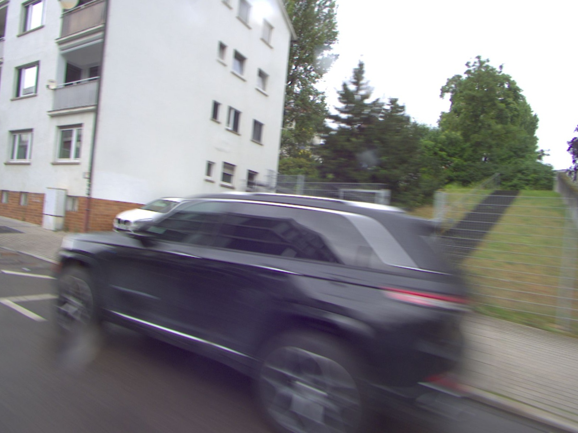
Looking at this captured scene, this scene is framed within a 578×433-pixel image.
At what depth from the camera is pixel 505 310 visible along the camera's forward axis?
8.02 m

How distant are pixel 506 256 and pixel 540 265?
2.95 feet

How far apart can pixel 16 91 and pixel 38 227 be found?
696 cm

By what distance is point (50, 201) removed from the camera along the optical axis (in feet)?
42.2

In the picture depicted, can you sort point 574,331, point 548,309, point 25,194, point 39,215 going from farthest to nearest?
1. point 25,194
2. point 39,215
3. point 548,309
4. point 574,331

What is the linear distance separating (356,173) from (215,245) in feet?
32.6

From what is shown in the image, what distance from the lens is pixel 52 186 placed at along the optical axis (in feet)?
44.6

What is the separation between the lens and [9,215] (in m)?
15.2

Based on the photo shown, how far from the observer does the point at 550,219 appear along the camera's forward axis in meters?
15.0

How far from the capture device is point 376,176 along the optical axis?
13352mm

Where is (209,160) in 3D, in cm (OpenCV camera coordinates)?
(-381, -258, 1710)

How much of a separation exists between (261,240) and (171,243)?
956 mm

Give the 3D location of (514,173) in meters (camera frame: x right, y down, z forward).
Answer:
(20.11, -3.72, 32.26)

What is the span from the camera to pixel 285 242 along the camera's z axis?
9.50 feet

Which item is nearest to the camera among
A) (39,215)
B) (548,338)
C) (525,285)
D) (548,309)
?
(548,338)

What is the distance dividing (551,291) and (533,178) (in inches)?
1073

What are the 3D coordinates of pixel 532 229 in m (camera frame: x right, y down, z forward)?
(9.33, 0.49, 13.85)

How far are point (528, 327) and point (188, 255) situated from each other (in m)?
7.18

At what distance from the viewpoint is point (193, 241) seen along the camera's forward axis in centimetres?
359

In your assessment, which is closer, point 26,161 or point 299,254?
point 299,254

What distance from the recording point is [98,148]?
12320 millimetres

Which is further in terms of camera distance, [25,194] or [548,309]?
[25,194]
